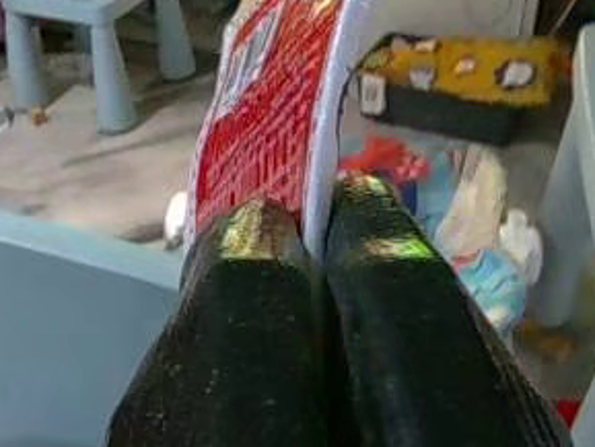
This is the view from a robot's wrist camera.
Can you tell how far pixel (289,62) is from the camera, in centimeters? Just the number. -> 11.0
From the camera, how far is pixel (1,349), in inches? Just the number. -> 17.4
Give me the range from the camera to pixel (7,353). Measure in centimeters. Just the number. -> 44.3
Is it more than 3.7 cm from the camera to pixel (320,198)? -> Yes.
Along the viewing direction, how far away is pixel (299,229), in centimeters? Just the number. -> 8.6
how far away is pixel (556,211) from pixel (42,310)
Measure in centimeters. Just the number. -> 79.7
